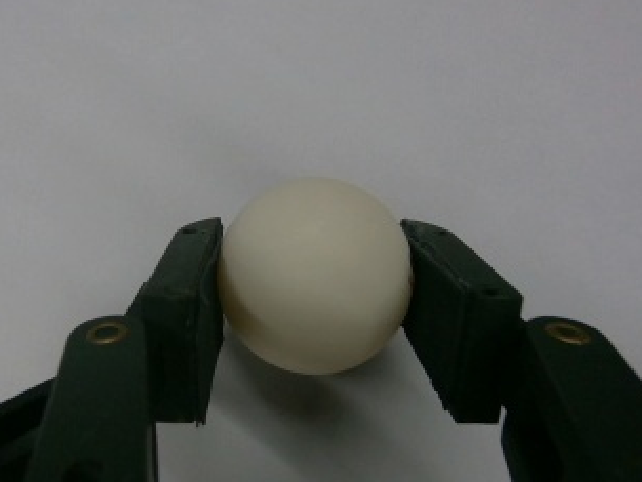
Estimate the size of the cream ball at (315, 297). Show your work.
Real size: about 3.4 cm
Endpoints: (315, 179), (315, 373)
Size in the image = 373 - 179 = 194 px
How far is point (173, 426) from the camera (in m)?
0.10
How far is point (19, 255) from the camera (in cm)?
11.6
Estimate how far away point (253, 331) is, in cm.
7.9
